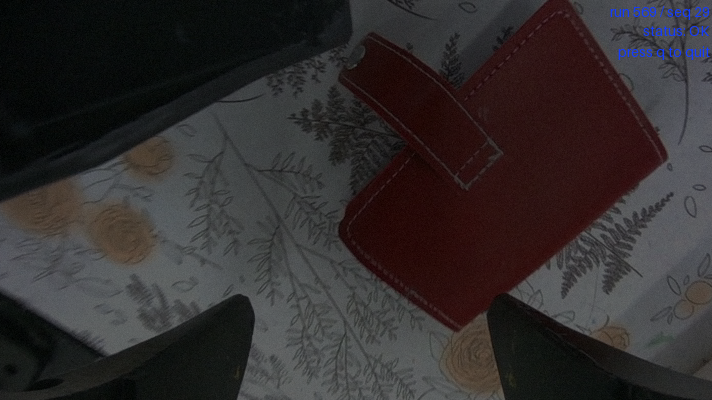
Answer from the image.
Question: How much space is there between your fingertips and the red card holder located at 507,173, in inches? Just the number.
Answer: 2.5

